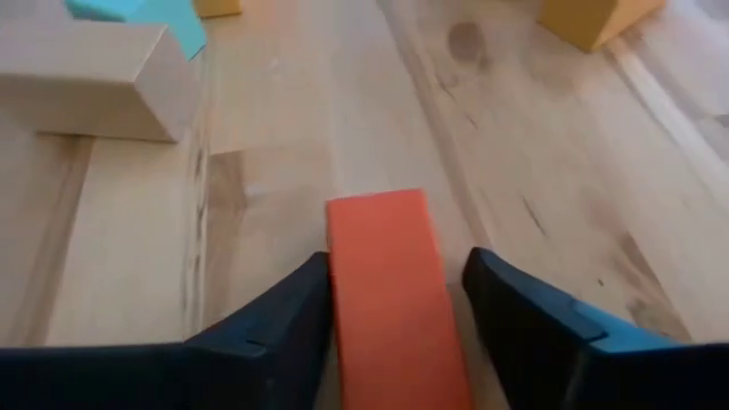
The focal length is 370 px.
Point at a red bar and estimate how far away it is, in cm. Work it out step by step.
Pixel: (392, 298)
Opposite edges: (334, 308), (449, 298)
Size in the image = sqrt((449 - 334)^2 + (308 - 298)^2) = 115 px
Real size: about 2.5 cm
Distance = focal length * real size / size in the image = 370 * 2.5 / 115 = 8.0 cm
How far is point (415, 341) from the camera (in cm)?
7.6
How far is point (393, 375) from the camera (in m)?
0.073
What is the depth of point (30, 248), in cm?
9.5
